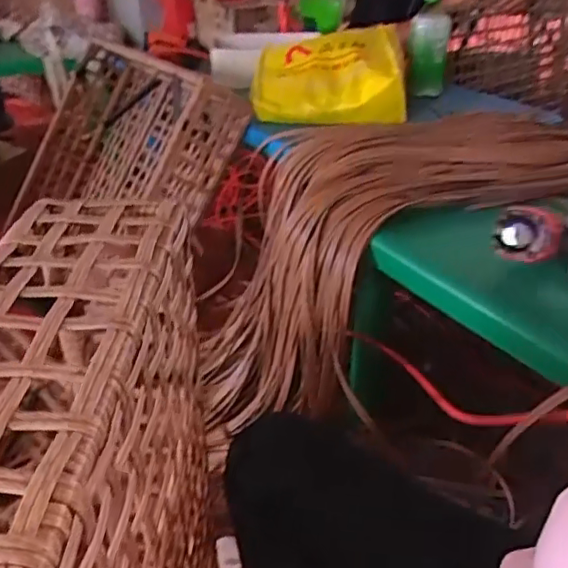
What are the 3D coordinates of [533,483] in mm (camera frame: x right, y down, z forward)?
(379, 303, 906)

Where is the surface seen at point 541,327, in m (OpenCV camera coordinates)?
(0.274, 0.046, 0.634)

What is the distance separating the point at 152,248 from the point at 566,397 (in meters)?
0.409

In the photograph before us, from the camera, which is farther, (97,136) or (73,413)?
(97,136)

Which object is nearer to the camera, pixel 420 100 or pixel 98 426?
pixel 98 426

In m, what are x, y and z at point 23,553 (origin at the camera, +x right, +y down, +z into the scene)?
(-0.105, 0.109, 0.240)

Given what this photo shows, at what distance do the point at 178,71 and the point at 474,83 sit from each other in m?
0.886

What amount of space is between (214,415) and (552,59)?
164.1 cm

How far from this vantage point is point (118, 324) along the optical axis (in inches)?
14.61

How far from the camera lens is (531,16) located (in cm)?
180.9

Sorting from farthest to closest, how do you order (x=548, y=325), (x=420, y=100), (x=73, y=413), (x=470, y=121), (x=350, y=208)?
(x=420, y=100) → (x=470, y=121) → (x=350, y=208) → (x=548, y=325) → (x=73, y=413)

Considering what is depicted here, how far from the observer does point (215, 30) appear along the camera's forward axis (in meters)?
1.698

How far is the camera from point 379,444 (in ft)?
3.364

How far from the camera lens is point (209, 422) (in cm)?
113.1

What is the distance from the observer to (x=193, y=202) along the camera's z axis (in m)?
1.203

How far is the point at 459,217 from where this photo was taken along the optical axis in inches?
33.32

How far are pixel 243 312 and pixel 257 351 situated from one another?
0.389ft

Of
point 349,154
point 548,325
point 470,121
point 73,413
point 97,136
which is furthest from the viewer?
point 97,136

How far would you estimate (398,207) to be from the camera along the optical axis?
0.840m

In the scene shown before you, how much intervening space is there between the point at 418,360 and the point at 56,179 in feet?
3.767

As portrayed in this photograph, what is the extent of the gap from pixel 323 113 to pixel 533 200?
447 mm

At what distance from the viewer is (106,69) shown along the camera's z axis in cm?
164.9

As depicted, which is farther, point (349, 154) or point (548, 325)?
point (349, 154)
